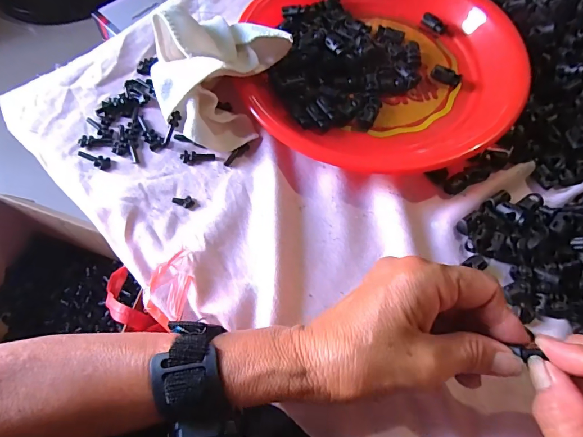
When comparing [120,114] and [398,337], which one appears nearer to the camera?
[398,337]

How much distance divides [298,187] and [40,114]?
0.776 feet

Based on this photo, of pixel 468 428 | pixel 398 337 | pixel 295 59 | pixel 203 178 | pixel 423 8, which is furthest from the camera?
pixel 423 8

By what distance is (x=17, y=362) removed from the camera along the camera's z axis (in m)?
0.186

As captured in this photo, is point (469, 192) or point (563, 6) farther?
point (563, 6)

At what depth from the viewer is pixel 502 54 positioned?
36.2 centimetres

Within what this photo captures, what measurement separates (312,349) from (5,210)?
2.441ft

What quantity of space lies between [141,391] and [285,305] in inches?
4.36

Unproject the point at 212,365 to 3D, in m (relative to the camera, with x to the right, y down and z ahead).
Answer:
(-0.042, 0.077, 0.188)

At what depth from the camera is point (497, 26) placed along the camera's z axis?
0.370 metres

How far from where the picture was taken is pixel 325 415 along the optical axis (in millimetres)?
235

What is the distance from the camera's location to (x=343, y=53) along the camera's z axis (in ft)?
1.151

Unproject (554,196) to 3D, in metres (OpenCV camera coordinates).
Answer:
(0.221, -0.017, 0.328)

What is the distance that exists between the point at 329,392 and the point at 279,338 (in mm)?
37

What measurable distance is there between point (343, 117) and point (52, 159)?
0.255 metres

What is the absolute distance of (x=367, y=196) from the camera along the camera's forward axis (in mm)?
314

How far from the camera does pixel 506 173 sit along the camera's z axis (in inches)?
12.98

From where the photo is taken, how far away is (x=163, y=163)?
1.030 ft

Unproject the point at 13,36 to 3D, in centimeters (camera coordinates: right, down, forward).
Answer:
(-83.1, -54.2, 109.0)

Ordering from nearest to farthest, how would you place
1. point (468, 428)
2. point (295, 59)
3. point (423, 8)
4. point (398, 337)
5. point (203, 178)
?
point (398, 337) < point (468, 428) < point (203, 178) < point (295, 59) < point (423, 8)

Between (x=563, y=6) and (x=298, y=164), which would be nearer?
(x=298, y=164)

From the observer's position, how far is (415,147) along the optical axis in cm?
33.5

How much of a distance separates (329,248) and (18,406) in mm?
216
